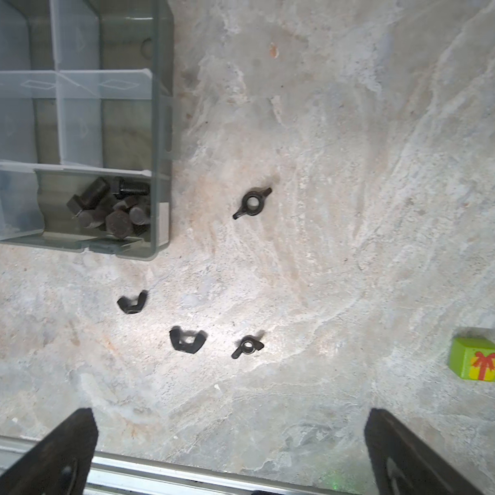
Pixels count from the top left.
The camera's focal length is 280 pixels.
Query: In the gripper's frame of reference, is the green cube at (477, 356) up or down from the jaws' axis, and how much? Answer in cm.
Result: Down by 8.8 cm.
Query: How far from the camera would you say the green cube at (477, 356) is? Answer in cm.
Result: 23.8 cm.
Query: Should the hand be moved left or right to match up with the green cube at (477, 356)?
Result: Right.
